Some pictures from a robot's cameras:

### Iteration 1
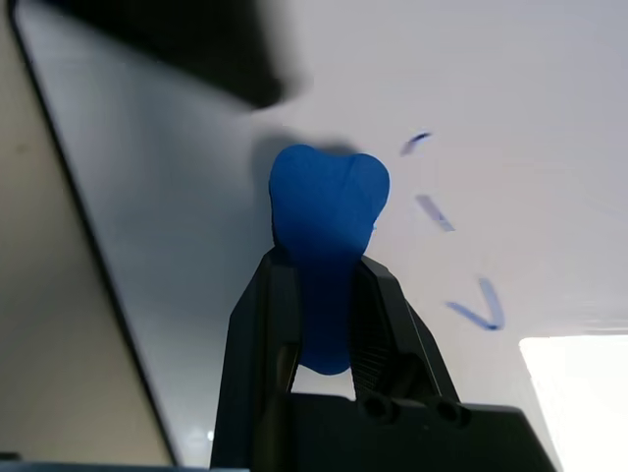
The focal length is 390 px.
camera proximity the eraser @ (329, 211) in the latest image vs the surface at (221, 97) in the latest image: The eraser @ (329, 211) in the latest image.
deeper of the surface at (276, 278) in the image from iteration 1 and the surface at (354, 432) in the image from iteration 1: The surface at (276, 278) in the image from iteration 1.

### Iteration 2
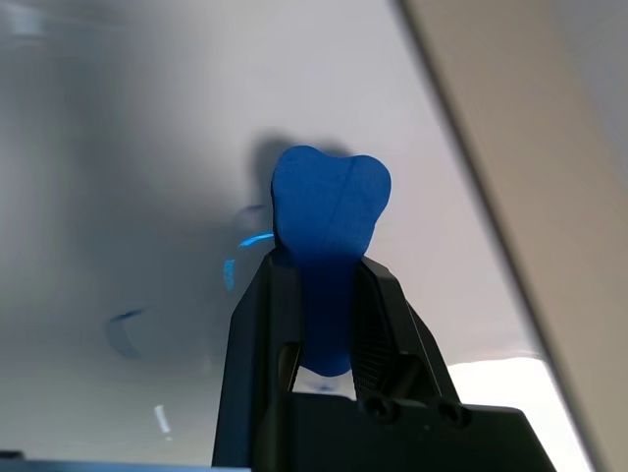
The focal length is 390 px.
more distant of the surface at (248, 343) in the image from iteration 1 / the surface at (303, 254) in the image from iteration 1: The surface at (303, 254) in the image from iteration 1.
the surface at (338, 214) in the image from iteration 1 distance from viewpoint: 125 mm.

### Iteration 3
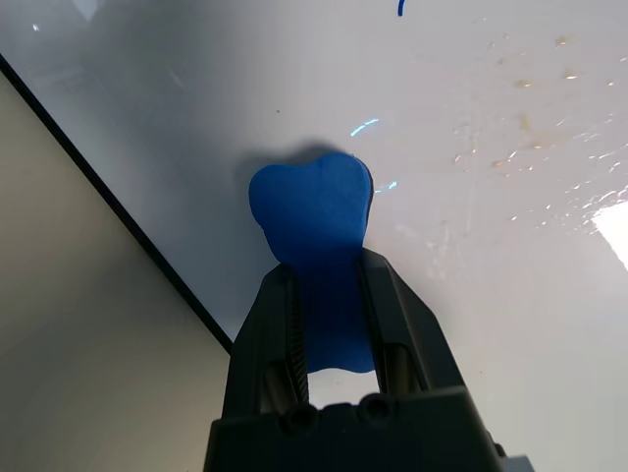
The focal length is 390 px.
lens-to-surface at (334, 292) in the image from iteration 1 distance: 128 mm.
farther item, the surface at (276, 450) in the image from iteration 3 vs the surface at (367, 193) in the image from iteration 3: The surface at (367, 193) in the image from iteration 3.
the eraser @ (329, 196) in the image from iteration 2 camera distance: 123 mm.
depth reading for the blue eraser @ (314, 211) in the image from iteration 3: 126 mm.
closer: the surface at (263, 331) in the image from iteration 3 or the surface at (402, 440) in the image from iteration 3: The surface at (402, 440) in the image from iteration 3.
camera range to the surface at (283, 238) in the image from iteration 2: 124 mm.
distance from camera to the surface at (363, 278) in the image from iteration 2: 116 mm.
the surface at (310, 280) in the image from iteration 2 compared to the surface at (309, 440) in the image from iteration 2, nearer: The surface at (309, 440) in the image from iteration 2.
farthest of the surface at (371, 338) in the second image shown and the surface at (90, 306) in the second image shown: The surface at (90, 306) in the second image shown.
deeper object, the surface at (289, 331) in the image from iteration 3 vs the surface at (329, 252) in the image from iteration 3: The surface at (329, 252) in the image from iteration 3.
